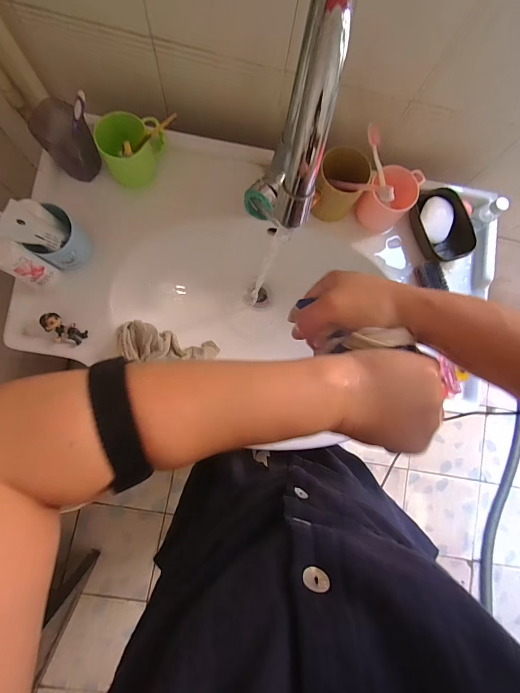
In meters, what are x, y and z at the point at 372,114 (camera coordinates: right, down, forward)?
(0.182, -0.376, 0.553)

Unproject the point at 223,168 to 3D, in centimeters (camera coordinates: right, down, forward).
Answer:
(-6.8, -32.6, 62.5)

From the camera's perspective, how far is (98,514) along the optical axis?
1257mm

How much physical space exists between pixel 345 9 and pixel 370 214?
16.42 inches

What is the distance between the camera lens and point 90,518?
1.245 m

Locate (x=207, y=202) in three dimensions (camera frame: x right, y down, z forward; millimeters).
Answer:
(-98, -269, 639)

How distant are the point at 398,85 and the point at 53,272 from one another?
1.993 feet

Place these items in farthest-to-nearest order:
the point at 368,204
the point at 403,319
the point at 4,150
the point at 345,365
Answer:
the point at 4,150 > the point at 368,204 > the point at 403,319 > the point at 345,365

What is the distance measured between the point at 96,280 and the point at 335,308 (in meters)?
0.447

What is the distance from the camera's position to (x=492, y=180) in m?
1.444

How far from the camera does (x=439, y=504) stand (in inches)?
54.48

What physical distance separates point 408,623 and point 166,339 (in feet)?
1.606

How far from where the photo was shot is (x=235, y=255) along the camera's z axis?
68.4 centimetres

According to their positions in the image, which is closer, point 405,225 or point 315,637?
point 315,637

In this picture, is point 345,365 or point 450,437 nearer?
point 345,365

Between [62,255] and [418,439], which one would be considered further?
[62,255]

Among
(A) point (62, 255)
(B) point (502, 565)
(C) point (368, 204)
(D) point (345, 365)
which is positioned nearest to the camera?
(D) point (345, 365)

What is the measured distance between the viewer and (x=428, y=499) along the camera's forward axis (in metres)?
1.387

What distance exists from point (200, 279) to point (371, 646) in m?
0.606

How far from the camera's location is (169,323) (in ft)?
2.158

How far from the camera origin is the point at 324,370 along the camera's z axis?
0.236 metres

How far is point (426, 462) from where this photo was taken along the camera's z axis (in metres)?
1.393

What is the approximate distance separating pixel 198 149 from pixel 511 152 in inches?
53.42
